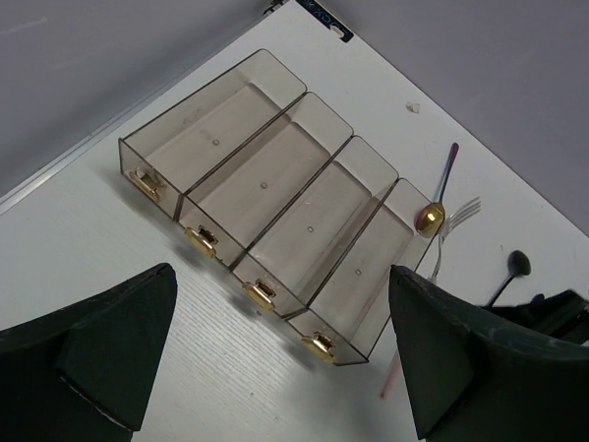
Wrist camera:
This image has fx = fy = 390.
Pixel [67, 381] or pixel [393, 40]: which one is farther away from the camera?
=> Pixel [393, 40].
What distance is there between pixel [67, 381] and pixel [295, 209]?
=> 405 mm.
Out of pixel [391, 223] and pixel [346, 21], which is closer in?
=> Pixel [391, 223].
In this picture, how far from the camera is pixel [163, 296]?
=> 136 mm.
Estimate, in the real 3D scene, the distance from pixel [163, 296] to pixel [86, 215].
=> 300 mm.
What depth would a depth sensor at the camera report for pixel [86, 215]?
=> 385 mm.
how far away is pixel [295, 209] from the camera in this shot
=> 479 mm.
